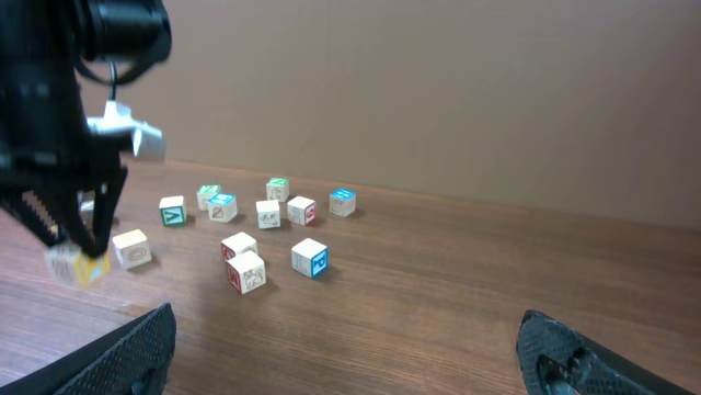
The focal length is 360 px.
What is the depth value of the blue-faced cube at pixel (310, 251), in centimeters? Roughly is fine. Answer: 40 centimeters
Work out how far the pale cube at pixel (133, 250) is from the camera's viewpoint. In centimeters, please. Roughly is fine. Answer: 40 centimeters
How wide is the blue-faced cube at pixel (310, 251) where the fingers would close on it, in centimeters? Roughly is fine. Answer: 5 centimeters
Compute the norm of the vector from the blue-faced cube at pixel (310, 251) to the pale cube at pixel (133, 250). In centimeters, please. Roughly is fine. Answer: 20 centimeters
